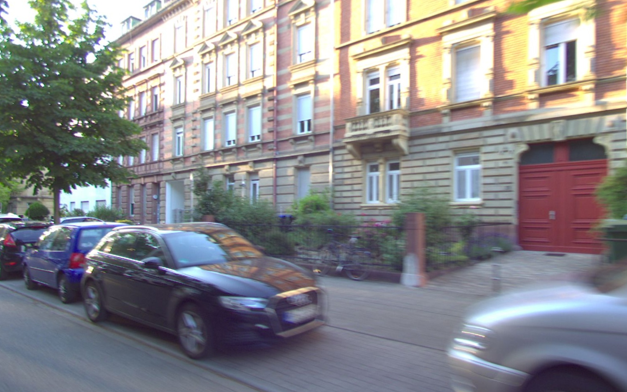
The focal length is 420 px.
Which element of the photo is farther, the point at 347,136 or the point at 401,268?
the point at 347,136

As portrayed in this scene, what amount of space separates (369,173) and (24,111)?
1262cm

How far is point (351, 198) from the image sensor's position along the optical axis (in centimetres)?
1835

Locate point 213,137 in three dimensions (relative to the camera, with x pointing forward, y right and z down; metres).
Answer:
(25.35, -6.03, -3.44)

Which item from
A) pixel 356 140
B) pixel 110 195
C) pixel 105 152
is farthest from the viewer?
pixel 110 195

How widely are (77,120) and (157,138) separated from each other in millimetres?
16090

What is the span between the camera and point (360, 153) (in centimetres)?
1809

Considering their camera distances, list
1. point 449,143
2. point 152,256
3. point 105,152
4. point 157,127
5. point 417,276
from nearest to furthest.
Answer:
point 152,256, point 417,276, point 105,152, point 449,143, point 157,127

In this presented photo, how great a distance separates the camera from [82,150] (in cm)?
1293

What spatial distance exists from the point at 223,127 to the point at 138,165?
36.4ft

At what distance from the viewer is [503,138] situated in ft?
46.6

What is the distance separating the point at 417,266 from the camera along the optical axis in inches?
339

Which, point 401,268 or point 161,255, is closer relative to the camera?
point 161,255

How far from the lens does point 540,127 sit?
13.5 meters

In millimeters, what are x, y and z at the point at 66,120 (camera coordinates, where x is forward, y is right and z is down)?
(14130, -8264, -2467)

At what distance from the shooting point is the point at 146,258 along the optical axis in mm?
5911

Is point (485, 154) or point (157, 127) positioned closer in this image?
point (485, 154)

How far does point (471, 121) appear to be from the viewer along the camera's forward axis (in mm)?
14951

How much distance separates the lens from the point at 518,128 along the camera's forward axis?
13.9 m

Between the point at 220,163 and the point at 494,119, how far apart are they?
15515mm

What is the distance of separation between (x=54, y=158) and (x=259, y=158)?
10.2 meters

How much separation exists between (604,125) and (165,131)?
25699 mm

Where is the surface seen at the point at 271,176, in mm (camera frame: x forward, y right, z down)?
(21713, -2175, -1003)
